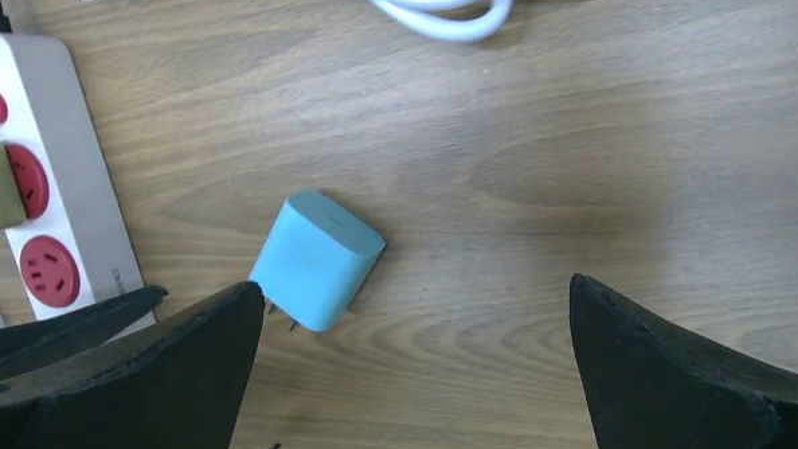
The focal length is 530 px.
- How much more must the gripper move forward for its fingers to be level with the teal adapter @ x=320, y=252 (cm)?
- Around 4.4cm to go.
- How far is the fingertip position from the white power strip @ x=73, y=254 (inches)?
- Something like 7.6in.
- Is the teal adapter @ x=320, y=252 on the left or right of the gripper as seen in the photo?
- Left, I think.
